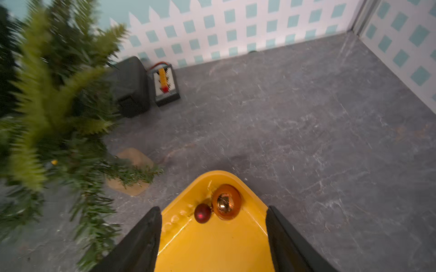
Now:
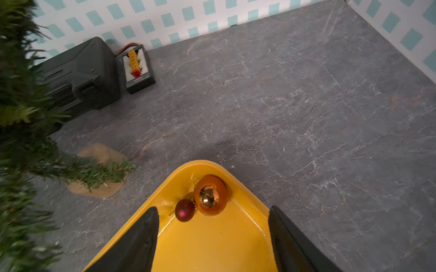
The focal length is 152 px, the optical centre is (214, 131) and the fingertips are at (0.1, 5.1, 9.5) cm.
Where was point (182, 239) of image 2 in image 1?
[199, 238]
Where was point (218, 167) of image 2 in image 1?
[235, 178]
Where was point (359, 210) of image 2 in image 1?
[361, 231]
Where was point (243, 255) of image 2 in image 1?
[251, 259]
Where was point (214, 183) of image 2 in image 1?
[230, 192]
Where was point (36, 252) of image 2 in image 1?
[106, 227]
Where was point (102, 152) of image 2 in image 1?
[135, 155]
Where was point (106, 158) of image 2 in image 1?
[138, 161]
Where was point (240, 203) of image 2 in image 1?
[251, 212]
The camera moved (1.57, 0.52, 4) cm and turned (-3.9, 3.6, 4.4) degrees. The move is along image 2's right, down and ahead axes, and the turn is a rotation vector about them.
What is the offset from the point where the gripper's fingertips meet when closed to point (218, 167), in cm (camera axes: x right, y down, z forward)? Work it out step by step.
In image 1: (235, 178)
Lens distortion: small
With the camera's turn undone = (235, 178) rotated by (3.9, -3.6, -4.4) degrees = (228, 165)
Parallax in x = 228 − 218 = 10 px
Pixels from centre = 228 − 214 = 14 px
Depth = (focal length × move right − pixels from centre × move ahead) ÷ parallax = (152 × 1.57 − 14 × 4) ÷ 10 = (238.64 − 56) ÷ 10 = 182.64 ÷ 10 = 18.3 cm
Right of the camera ≈ 0.4 cm
Down from the camera ≈ 4.0 cm
From the fingertips = (right, down, depth) − fingertips = (0.4, 4.0, 18.3) − (0.1, 5.1, 9.5) = (0.3, -1.1, 8.8) cm
Would closing now pinch that exact spot? no
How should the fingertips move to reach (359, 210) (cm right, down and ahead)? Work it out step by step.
In image 1: (361, 231)
Lens distortion: small
With the camera's turn undone = (361, 231) rotated by (3.9, -3.6, -4.4) degrees = (345, 202)
Parallax in x = 345 − 359 = -14 px
Pixels from centre = 345 − 214 = 131 px
Depth = (focal length × move right − pixels from centre × move ahead) ÷ parallax = (152 × 1.57 − 131 × 4) ÷ (-14) = (238.64 − 524) ÷ (-14) = -285.36 ÷ (-14) = 20.4 cm
Right of the camera ≈ 19.5 cm
Down from the camera ≈ 9.9 cm
From the fingertips = (right, down, depth) − fingertips = (19.5, 9.9, 20.4) − (0.1, 5.1, 9.5) = (19.4, 4.8, 10.9) cm
Would closing now pinch that exact spot? no
